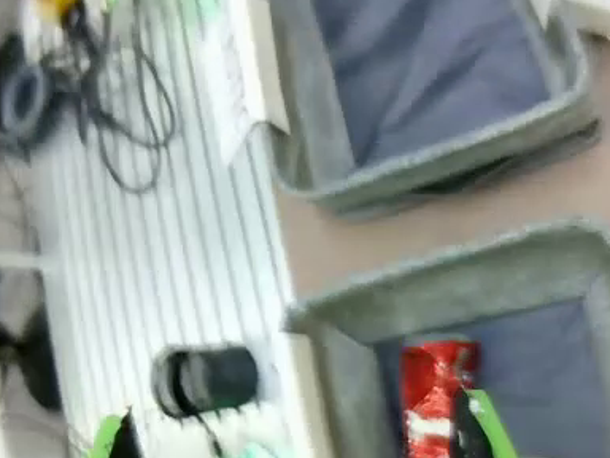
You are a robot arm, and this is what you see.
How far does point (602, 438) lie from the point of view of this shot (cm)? Roughly 35.0 cm
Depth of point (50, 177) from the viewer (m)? Roughly 0.863 m
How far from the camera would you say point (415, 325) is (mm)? Roughly 416 mm
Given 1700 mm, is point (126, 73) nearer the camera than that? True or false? True
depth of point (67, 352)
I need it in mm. Roughly 808 mm
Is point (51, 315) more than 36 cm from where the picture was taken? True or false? True
